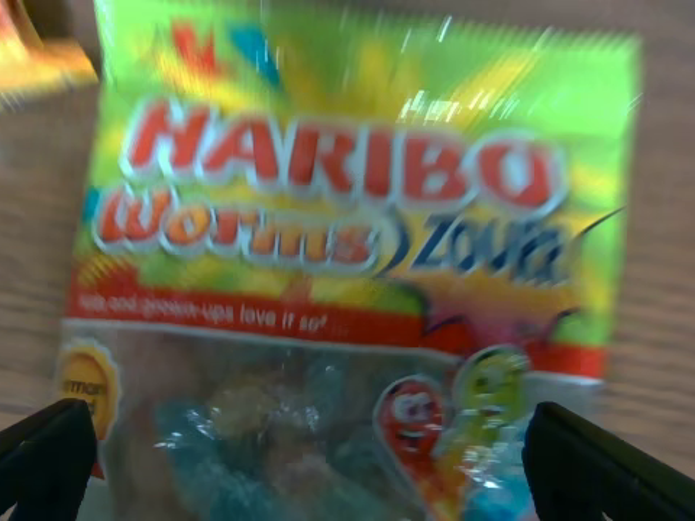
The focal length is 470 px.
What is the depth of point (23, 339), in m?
0.126
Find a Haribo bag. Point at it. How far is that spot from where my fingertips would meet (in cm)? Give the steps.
Where the fingertips would meet: at (301, 427), depth: about 9.5 cm
Haribo bag: at (349, 243), depth: about 10.9 cm
Ahead = object depth - fingertip depth = 10.9 - 9.5 = 1.4 cm
Right of the fingertips: about 1.1 cm
Down from the fingertips: about -3.8 cm
Distance = sqrt(ahead^2 + right^2 + down^2) = sqrt(1.4^2 + 1.1^2 + (-3.8)^2) = 4.2 cm
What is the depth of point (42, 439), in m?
0.078
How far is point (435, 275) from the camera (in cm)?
10.8
